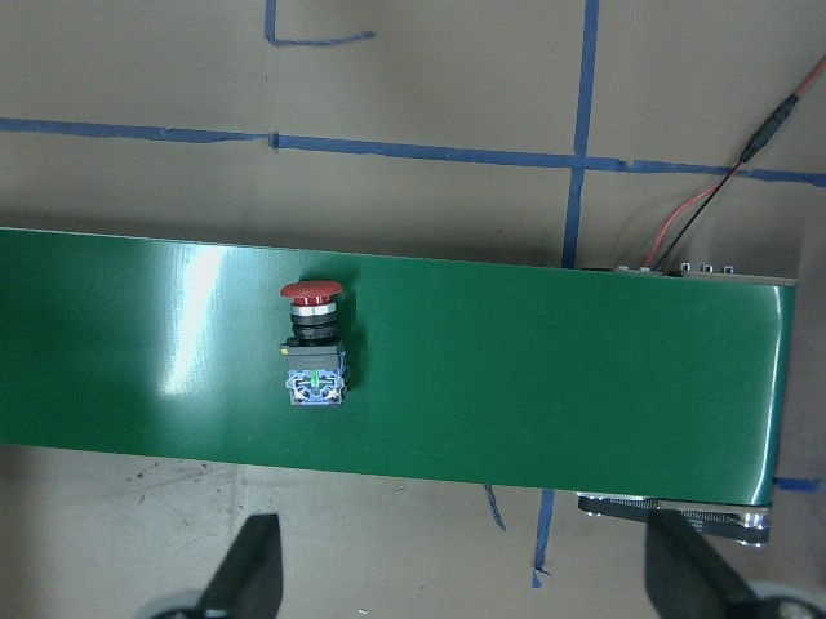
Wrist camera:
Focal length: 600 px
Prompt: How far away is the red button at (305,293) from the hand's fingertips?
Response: From the fingertips, the distance to the red button at (305,293) comes to 24.3cm.

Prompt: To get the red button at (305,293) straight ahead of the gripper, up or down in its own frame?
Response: For pointing at the red button at (305,293), the required vertical shift in the gripper's own frame is up.

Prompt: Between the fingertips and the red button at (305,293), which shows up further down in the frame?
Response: In the frame, the fingertips appear further down.

